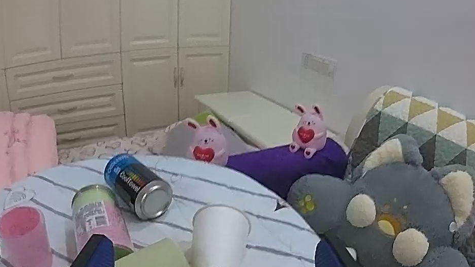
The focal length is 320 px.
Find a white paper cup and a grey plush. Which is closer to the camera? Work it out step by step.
White paper cup: pixel (220, 226), depth ≈ 34.0 cm
Grey plush: pixel (404, 191), depth ≈ 69.0 cm
Compare the depths: 34.0 < 69.0
Answer: white paper cup
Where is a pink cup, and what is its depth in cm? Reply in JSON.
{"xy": [30, 235], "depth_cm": 30.7}
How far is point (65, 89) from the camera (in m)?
1.848
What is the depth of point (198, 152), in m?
0.826
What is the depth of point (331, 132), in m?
1.352
